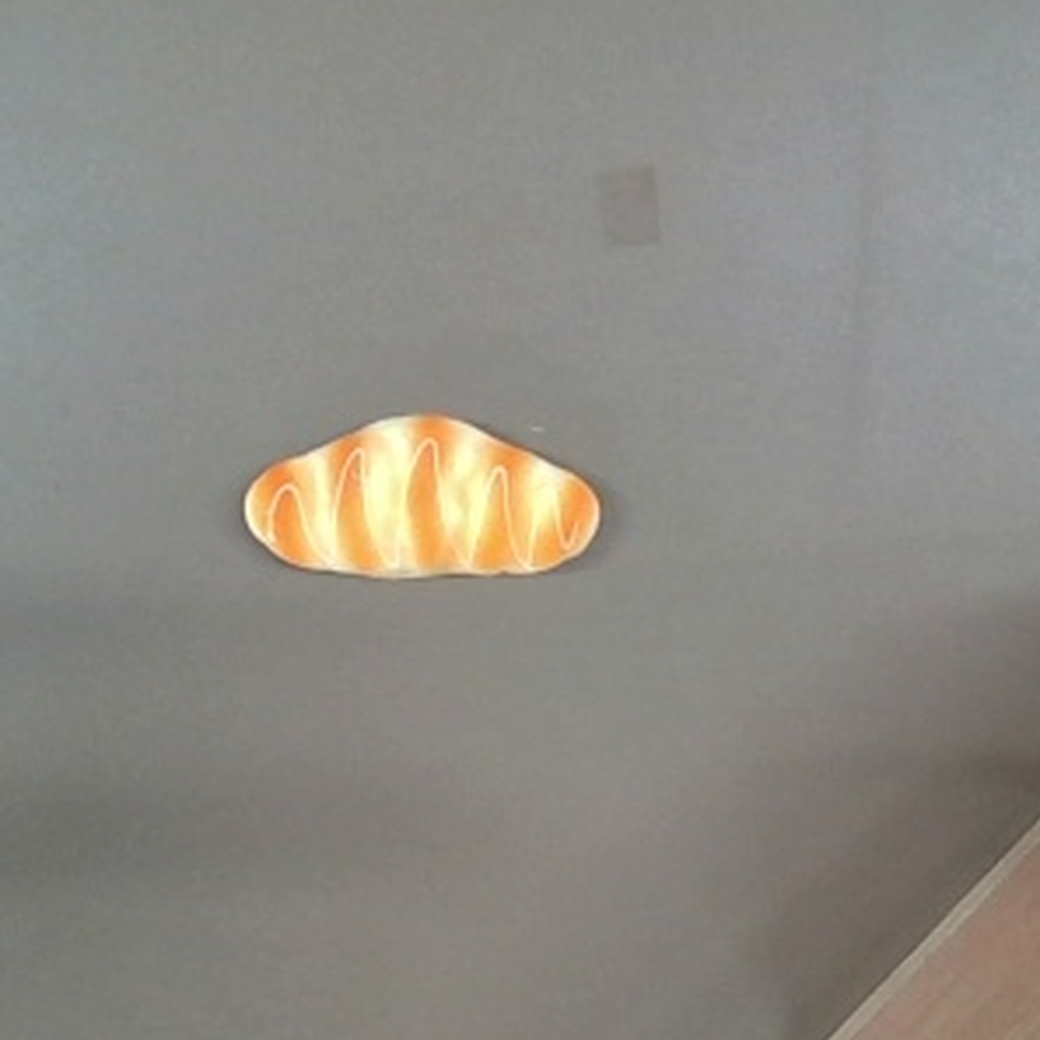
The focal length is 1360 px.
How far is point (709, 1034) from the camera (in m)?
0.575
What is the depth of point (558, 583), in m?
0.542
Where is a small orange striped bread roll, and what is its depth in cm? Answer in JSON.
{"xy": [404, 498], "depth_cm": 50.2}
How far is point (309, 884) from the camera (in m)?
0.559
